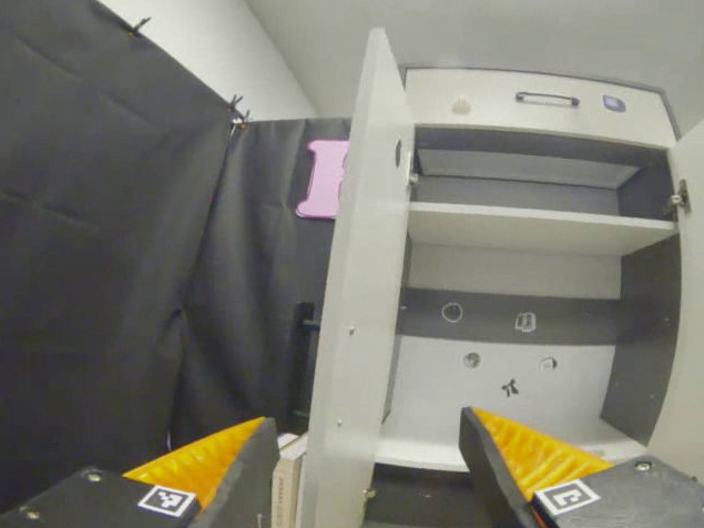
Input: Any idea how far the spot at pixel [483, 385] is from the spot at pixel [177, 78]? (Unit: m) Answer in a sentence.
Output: Measured in 3D, the distance from the spot at pixel [483, 385] to the spot at pixel [177, 78] is 1.588 m.
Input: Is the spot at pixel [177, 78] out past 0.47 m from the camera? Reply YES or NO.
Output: YES
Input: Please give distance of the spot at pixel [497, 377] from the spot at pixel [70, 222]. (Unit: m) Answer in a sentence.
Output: The spot at pixel [497, 377] and the spot at pixel [70, 222] are 1.227 m apart.
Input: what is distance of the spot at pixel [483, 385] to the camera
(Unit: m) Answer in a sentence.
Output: The spot at pixel [483, 385] lies at roughly 0.673 m from the camera.
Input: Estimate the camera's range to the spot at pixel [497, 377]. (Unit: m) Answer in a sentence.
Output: The spot at pixel [497, 377] appears at a camera distance of 0.667 m.
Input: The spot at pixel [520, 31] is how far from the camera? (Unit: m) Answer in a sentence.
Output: In this image, the depth of the spot at pixel [520, 31] is roughly 1.521 m.
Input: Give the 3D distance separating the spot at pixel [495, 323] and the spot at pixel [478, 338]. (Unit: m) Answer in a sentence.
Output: distance from the spot at pixel [495, 323] to the spot at pixel [478, 338] is roughly 0.051 m
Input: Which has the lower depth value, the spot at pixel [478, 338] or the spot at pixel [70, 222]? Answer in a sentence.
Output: Between the spot at pixel [478, 338] and the spot at pixel [70, 222], the lens is nearest to the spot at pixel [478, 338].
